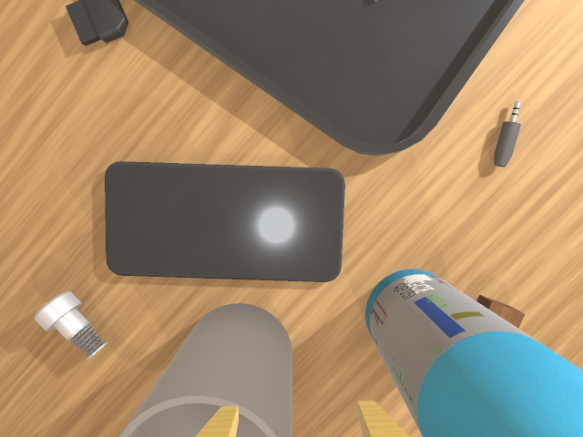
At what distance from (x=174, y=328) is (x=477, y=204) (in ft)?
0.717

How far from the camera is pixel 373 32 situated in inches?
9.09

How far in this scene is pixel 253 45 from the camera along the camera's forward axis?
23.2 cm

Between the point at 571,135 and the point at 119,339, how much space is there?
32.7 centimetres

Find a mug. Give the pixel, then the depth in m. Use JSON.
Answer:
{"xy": [224, 374], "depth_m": 0.159}

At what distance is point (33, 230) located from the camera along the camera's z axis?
0.809 ft

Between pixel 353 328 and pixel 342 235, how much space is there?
64mm

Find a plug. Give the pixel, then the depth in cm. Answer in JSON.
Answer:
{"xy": [507, 138], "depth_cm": 23.0}

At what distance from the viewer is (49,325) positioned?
227 millimetres

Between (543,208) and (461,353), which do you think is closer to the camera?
(461,353)

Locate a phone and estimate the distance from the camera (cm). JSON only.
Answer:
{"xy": [224, 221], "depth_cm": 23.7}

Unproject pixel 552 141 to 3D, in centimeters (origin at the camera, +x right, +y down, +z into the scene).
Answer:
(16.8, -5.0, 24.0)

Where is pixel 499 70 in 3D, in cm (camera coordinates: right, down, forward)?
(13.2, -9.4, 23.6)

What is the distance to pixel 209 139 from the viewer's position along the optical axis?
0.789ft

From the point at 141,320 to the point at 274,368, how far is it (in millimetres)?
113

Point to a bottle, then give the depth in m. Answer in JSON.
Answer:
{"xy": [469, 364], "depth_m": 0.129}

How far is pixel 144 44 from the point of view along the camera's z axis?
0.771ft

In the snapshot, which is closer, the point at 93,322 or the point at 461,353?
the point at 461,353

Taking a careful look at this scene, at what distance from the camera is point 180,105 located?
0.239 metres

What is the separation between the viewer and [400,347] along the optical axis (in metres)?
0.176

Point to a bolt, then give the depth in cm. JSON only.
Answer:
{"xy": [70, 323], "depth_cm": 23.3}

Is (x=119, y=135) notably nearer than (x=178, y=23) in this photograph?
No
